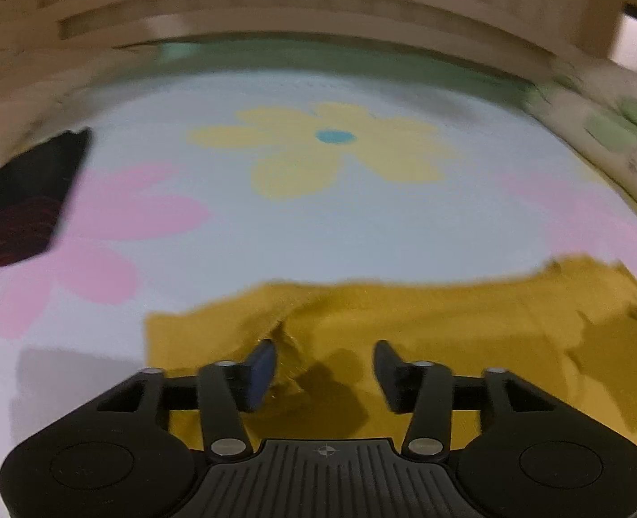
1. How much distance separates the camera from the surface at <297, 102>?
46.7 cm
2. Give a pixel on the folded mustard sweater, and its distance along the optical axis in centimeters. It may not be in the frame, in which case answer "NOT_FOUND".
<442, 326>, 19.4 cm
